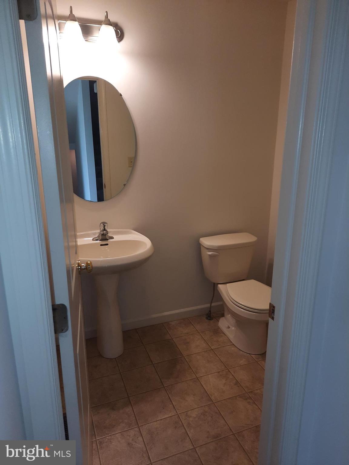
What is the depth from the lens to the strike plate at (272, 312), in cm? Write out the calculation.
Opposite edges: (272, 303), (271, 319)
Actual size across the view: about 5.6 cm
Size in pixels = sqrt((272 - 271)^2 + (319 - 303)^2) = 16 px
Focal length: about 340 px
Depth = focal length * actual size / size in pixels = 340 * 5.6 / 16 = 119.0 cm
